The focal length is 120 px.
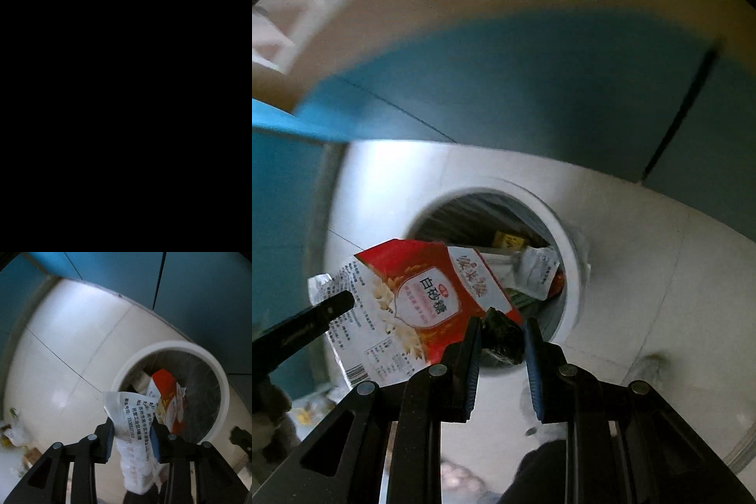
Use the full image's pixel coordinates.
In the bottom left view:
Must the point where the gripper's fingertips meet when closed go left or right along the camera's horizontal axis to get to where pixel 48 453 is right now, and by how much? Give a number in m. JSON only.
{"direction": "left", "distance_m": 0.052}

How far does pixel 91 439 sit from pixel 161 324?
1.440 ft

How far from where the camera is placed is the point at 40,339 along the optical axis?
0.487 meters

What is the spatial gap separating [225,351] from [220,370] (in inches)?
4.59

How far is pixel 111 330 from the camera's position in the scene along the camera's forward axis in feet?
1.428

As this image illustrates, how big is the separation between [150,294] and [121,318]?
0.708 feet

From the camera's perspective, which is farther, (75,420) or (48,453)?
(75,420)

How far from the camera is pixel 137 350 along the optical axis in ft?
1.379

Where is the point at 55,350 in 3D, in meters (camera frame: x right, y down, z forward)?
(-0.329, -0.133, 0.474)

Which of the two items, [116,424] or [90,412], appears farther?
[90,412]

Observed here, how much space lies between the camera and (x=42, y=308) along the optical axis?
19.14 inches

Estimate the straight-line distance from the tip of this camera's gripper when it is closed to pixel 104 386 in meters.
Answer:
0.328

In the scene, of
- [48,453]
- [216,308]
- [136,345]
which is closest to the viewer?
[48,453]

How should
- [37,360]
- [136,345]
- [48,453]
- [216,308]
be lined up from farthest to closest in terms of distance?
[37,360]
[136,345]
[216,308]
[48,453]

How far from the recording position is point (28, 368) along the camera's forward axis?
0.500m

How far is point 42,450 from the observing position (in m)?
0.505

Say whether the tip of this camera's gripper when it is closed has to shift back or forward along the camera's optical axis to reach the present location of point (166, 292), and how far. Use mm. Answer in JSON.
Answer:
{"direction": "forward", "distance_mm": 59}

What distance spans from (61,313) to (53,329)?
0.091m

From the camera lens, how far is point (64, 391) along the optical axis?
0.471 metres

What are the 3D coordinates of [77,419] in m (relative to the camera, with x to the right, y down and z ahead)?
(-0.213, 0.180, 0.465)

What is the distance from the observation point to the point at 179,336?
0.390 meters

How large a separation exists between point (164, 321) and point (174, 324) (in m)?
0.038

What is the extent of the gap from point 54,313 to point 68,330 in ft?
0.555

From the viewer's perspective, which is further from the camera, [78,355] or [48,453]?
[78,355]

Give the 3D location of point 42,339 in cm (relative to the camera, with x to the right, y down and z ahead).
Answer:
(-44.1, -21.0, 48.5)

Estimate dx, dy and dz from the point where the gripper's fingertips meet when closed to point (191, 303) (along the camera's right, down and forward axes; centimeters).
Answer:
(12.1, -18.8, 4.1)

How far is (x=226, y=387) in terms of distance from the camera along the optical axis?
154 mm
